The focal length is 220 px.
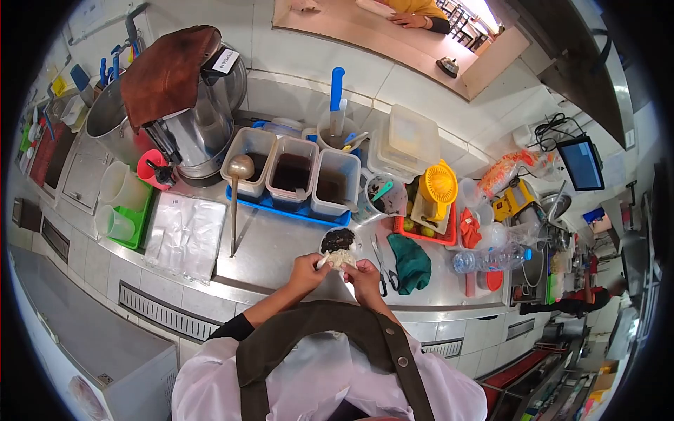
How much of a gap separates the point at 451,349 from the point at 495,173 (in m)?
1.705

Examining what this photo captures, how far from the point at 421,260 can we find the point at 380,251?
0.141 meters

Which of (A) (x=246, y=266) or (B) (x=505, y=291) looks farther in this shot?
(B) (x=505, y=291)

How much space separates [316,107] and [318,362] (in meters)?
0.651

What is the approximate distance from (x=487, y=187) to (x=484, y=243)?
22.9cm

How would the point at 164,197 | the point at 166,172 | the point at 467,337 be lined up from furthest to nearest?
the point at 467,337
the point at 164,197
the point at 166,172

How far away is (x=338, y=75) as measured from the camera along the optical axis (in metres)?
0.447

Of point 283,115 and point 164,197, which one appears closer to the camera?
point 164,197

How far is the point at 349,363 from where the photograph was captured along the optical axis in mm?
206

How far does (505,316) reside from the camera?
177.6cm

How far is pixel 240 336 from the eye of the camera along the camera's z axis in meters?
0.319

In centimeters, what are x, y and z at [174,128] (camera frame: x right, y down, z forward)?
(-35.9, -18.3, 34.4)

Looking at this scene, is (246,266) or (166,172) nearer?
(166,172)

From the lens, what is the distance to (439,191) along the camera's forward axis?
603 millimetres

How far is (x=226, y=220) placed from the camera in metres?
0.553

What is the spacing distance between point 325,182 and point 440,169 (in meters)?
0.359

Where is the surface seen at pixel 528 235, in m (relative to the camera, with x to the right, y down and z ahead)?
(0.598, 0.074, 0.484)

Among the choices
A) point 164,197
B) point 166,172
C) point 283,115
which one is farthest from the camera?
point 283,115

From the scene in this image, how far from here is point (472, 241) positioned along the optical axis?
661 millimetres

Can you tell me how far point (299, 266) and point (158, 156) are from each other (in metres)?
0.528

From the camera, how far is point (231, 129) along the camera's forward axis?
507 millimetres

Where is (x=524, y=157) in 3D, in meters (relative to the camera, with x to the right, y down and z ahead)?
(0.703, -0.208, 0.579)

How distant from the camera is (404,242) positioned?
0.684m
